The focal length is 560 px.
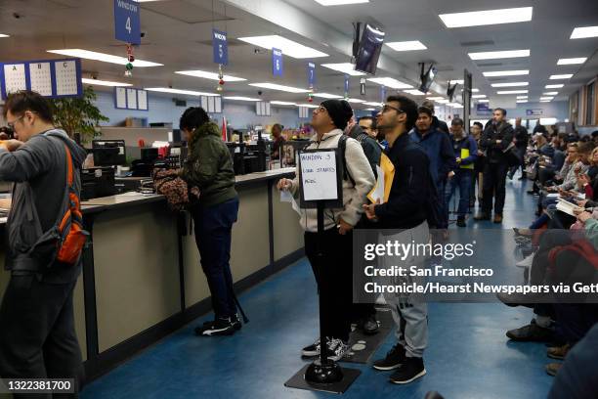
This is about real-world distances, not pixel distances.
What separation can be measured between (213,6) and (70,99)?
2839 mm

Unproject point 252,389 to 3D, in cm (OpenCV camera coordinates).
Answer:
(-26, 105, 308)

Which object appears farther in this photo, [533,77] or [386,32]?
[533,77]

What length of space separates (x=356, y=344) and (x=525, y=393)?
1094 mm

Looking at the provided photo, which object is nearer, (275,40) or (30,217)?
(30,217)

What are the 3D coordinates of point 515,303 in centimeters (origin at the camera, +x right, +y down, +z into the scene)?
(148, 71, 380)

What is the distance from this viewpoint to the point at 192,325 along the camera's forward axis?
13.8 feet

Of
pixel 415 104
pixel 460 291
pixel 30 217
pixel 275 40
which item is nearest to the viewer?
pixel 30 217

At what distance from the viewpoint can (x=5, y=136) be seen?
5738mm

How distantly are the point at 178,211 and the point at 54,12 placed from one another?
185 inches

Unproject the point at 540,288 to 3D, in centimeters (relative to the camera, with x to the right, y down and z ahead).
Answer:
(152, 56, 351)

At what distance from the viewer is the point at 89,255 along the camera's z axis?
3188mm

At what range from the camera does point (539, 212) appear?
8.50 meters

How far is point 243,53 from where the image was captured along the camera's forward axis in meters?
10.7

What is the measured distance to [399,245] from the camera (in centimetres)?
304

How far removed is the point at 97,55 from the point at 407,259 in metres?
9.18

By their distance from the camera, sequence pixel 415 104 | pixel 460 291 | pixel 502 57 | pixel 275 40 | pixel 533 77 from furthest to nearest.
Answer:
pixel 533 77 → pixel 502 57 → pixel 275 40 → pixel 460 291 → pixel 415 104

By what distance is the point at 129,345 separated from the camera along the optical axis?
3.57 metres

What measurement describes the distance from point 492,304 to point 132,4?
4.01 m

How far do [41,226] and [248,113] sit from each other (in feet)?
78.2

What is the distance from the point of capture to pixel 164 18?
25.1 feet

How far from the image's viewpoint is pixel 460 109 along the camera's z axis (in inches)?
1310

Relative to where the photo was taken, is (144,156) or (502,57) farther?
(502,57)
